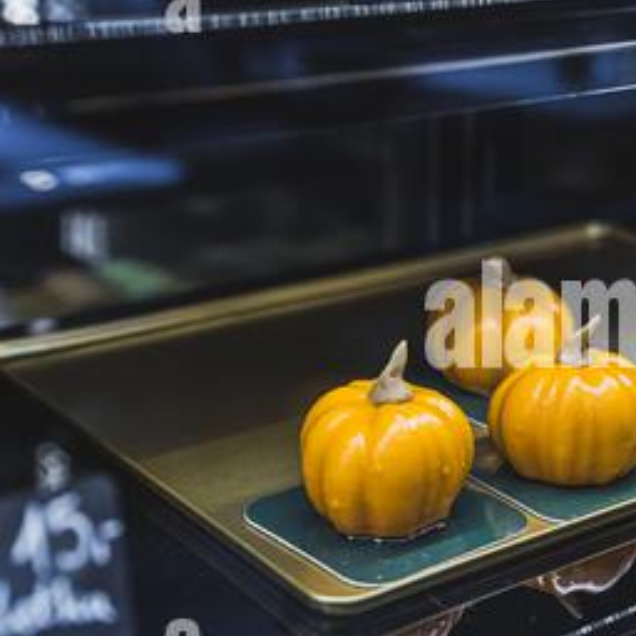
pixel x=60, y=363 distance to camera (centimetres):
105
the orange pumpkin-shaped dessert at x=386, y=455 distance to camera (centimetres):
90
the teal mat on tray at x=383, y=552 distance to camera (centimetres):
90
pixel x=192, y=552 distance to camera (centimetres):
91
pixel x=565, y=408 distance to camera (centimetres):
94
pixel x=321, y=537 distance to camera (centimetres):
91
